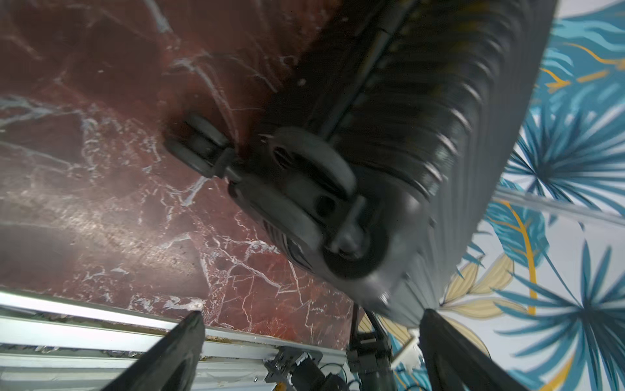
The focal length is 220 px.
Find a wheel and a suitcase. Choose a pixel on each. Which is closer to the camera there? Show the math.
Wheel: pixel (300, 151), depth ≈ 10.5 cm
Suitcase: pixel (382, 140), depth ≈ 14.9 cm
Compare the depths: 10.5 < 14.9
Closer to the camera: wheel
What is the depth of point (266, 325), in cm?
41.5
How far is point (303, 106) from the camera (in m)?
0.211
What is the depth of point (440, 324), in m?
0.083
